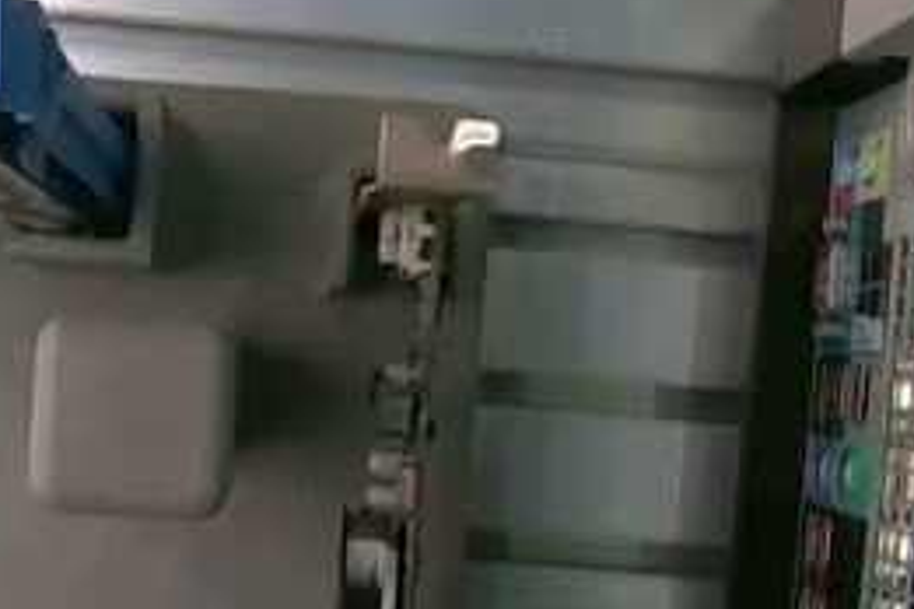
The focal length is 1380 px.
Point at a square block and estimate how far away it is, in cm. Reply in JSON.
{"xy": [131, 428], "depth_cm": 20.2}
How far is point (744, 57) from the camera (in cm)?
34.9
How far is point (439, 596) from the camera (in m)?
0.345
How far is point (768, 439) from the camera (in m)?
0.337
